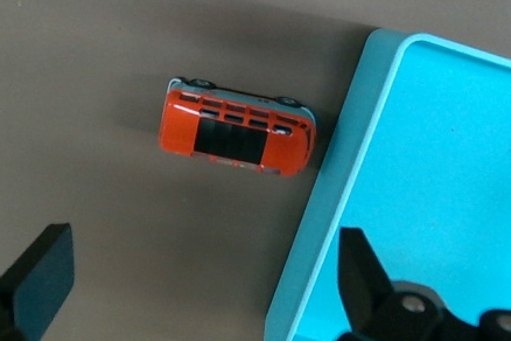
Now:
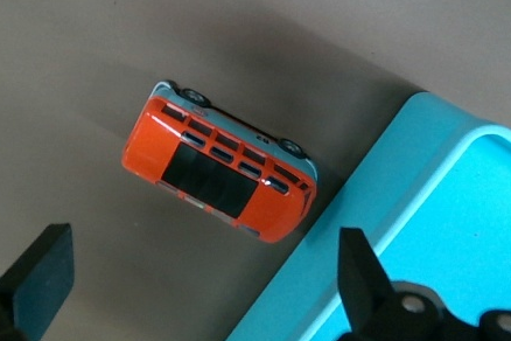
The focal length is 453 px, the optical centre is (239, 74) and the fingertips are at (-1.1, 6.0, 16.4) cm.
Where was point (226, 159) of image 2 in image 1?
[238, 121]
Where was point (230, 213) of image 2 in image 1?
[253, 161]
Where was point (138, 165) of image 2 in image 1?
[173, 145]
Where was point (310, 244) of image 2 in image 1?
[324, 172]
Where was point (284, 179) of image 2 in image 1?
[286, 124]
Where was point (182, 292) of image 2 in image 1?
[236, 243]
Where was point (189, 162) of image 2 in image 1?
[211, 131]
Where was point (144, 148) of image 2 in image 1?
[174, 131]
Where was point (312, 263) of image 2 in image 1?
[327, 183]
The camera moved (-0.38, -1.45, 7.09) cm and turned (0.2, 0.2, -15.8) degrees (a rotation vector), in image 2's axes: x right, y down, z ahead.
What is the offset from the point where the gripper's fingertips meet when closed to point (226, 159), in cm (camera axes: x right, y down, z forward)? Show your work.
Same point in image 1: (238, 121)
Lens distortion: small
Without the rotation = (238, 121) rotated by (-0.2, -0.2, 15.8) degrees = (223, 120)
Parallax in y = 120 - 159 = -39 px
Pixels from centre = 120 - 74 = 46 px
Depth = (focal length · move down - pixels from centre · move ahead) / parallax = (453 · (-1.45) - 46 · 7.09) / (-39) = (-656.85 - 326.14) / (-39) = -982.99 / (-39) = 25.2 cm
Right of the camera = (x - centre x) · depth / focal length = (226 - 239) · 25.2 / 453 = -0.7 cm
Down from the camera = (y - centre y) · depth / focal length = (159 - 74) · 25.2 / 453 = 4.7 cm
Offset = (right, down, depth) - fingertips = (-0.7, 4.7, 25.2) - (-1.1, 6.0, 16.4) = (0.4, -1.3, 8.8) cm
Between the fingers? no
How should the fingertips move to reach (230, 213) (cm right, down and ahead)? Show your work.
Same point in image 1: (253, 161)
Lens distortion: small
Without the rotation = (253, 161) rotated by (-0.2, -0.2, 15.8) degrees = (227, 163)
Parallax in y = 163 - 213 = -50 px
Pixels from centre = 163 - 74 = 89 px
Depth = (focal length · move down - pixels from centre · move ahead) / parallax = (453 · (-1.45) - 89 · 7.09) / (-50) = (-656.85 - 631.01) / (-50) = -1287.86 / (-50) = 25.8 cm
Right of the camera = (x - centre x) · depth / focal length = (230 - 239) · 25.8 / 453 = -0.5 cm
Down from the camera = (y - centre y) · depth / focal length = (213 - 74) · 25.8 / 453 = 7.9 cm
Offset = (right, down, depth) - fingertips = (-0.5, 7.9, 25.8) - (-1.1, 6.0, 16.4) = (0.6, 1.9, 9.4) cm
Between the fingers? no
